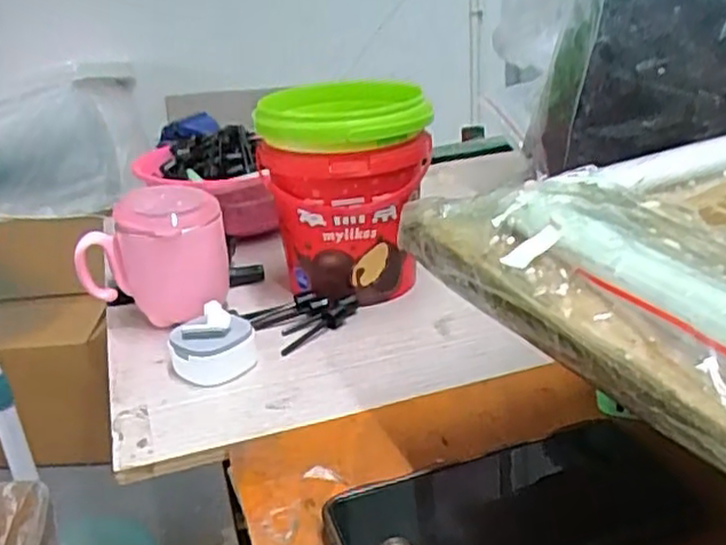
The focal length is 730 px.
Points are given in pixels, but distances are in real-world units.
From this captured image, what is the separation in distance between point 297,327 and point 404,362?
0.096 m

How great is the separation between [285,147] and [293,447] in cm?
22.6

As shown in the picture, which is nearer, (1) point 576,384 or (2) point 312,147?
(1) point 576,384

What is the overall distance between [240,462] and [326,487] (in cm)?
5.7

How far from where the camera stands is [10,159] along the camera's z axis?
187.3 centimetres

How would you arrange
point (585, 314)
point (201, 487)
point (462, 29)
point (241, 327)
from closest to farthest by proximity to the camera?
1. point (585, 314)
2. point (241, 327)
3. point (201, 487)
4. point (462, 29)

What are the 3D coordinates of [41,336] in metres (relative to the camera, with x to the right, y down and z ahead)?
(-0.669, 0.133, 1.491)

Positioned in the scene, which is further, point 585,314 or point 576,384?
point 576,384

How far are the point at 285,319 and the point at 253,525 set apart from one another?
220mm

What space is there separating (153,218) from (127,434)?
0.162 m

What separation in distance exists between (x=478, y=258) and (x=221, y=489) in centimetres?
114.9

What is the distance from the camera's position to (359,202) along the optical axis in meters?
0.534

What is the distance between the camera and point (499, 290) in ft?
0.951

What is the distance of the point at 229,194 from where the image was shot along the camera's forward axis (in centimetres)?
66.8

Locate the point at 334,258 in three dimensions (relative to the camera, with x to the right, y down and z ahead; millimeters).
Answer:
(-22, -10, 563)

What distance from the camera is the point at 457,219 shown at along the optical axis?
13.66 inches

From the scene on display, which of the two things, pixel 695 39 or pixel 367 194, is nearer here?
pixel 695 39

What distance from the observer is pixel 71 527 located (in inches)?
52.34

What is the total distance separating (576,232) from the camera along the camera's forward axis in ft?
0.956

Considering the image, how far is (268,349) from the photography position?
1.711 feet

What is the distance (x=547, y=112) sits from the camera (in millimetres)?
496

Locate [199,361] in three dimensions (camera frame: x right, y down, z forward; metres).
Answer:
(-0.110, 0.060, 0.484)

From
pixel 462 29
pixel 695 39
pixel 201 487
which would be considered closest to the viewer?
pixel 695 39
